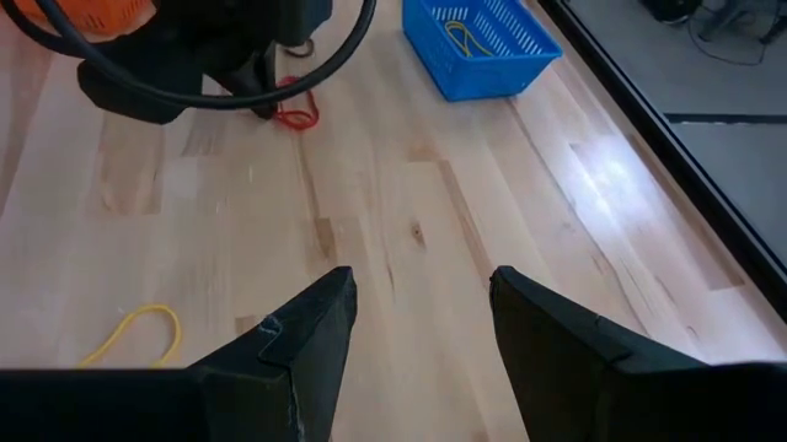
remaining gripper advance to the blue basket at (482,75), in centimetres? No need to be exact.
29 cm more.
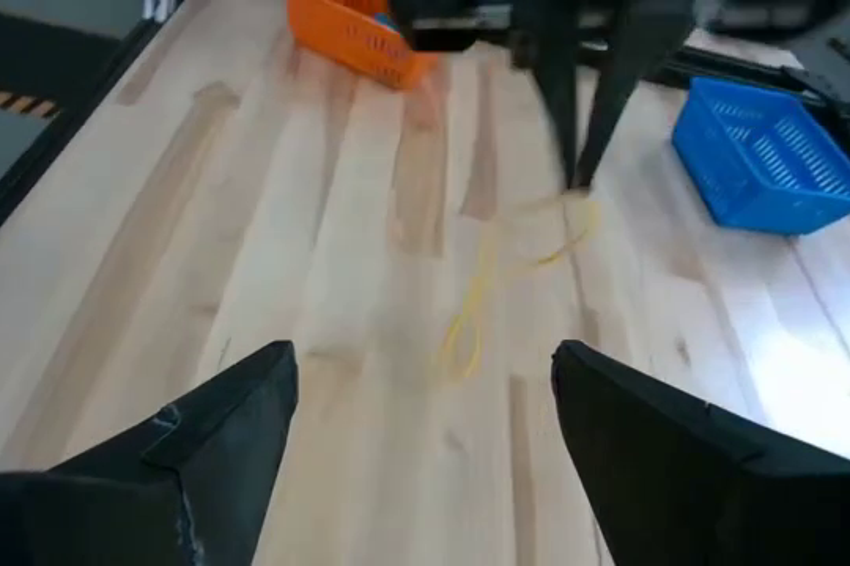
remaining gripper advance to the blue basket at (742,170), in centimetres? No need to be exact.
32 cm more.
